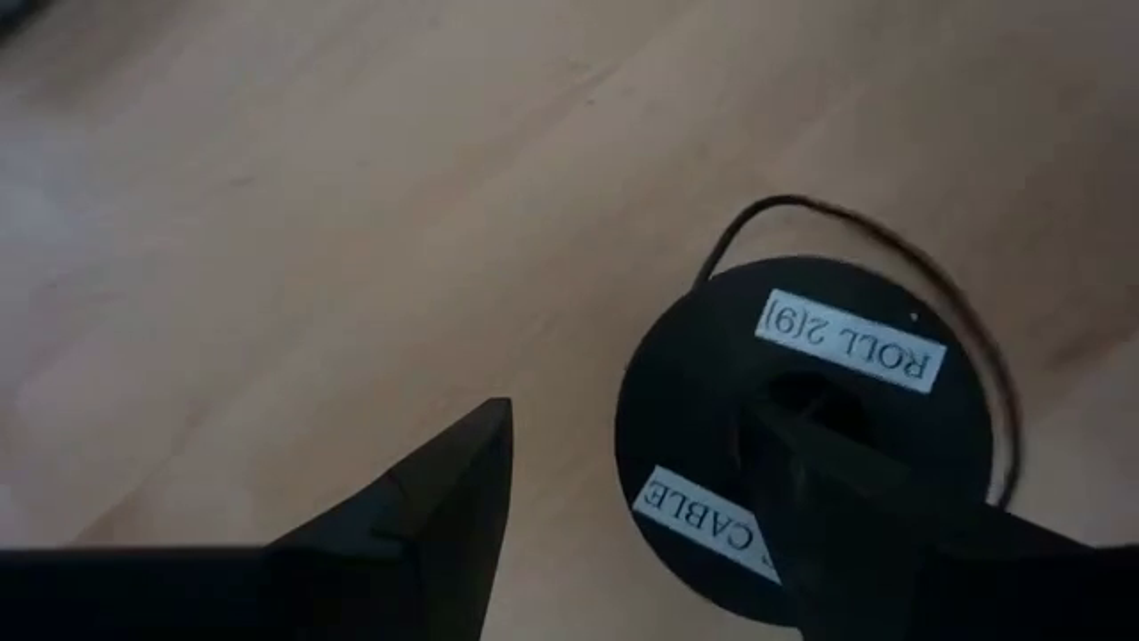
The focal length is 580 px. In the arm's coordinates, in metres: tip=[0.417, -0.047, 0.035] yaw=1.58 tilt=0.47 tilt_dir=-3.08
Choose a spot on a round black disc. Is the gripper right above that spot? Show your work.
Round black disc: at (702, 365)
Where the gripper would land: (625, 426)
Gap right in the image ≈ 0.014 m
Gap up in the image ≈ 0.011 m
Image right, in the arm's axes = (cos(yaw), sin(yaw)) = (cos(1.58), sin(1.58)) = (-0.009, 1.000)
Image up, in the arm's axes = (-sin(yaw), cos(yaw)) = (-1.000, -0.009)
Move = gap right * image right + gap up * image up = 0.014 * (-0.009, 1.000) + 0.011 * (-1.000, -0.009) = (-0.011, 0.014) m
Goal = tip + move = (0.417, -0.047) + (-0.011, 0.014) = (0.406, -0.033) m
Length of the move = sqrt((-0.011)^2 + 0.014^2) = 0.018 m
Lined up (within 0.02 m)? 0.018 < 0.02, so yes
